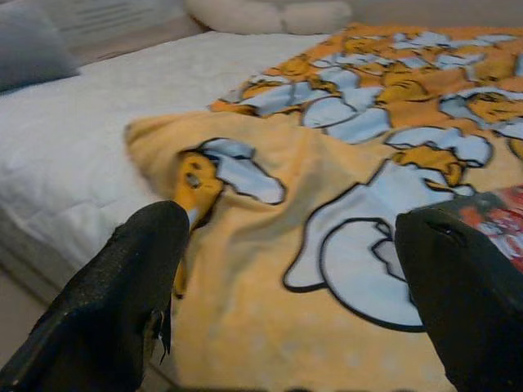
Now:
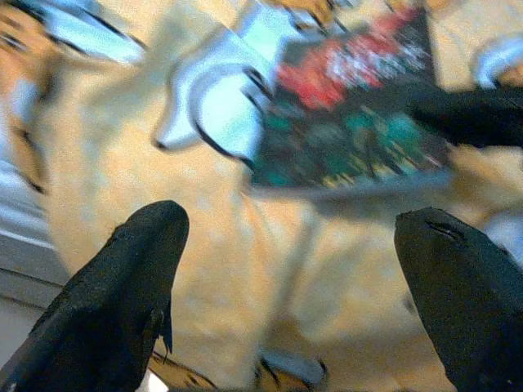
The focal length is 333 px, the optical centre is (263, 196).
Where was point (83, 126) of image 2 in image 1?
[226, 254]
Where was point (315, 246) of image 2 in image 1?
out of view
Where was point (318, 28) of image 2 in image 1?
[448, 188]
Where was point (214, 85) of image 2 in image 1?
[342, 235]
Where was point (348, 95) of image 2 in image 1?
hidden
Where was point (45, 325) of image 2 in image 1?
on the gripper
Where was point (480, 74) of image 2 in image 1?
out of view
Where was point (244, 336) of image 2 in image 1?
out of view
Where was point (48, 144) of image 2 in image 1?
[195, 262]
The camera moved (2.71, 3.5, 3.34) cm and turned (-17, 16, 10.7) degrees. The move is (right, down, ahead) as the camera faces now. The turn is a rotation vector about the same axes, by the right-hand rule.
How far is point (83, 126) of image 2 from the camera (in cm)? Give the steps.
In image 1: (226, 254)
Lens distortion: small
Corrected for the turn = (226, 254) rotated by (17, -16, -10.7) degrees = (130, 170)
Parallax in x = 130 - 83 = 47 px
Pixels from centre = 130 - 263 = -133 px
Depth = (focal length * move right - pixels from centre * move ahead) / parallax = (333 * 2.71 - (-133) * 3.34) / 47 = (902.43 - (-444.22)) / 47 = 1346.65 / 47 = 28.7 cm
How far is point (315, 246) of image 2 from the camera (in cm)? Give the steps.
In image 1: out of view, so can't triangulate
Depth by eye ≈ 24.8 cm
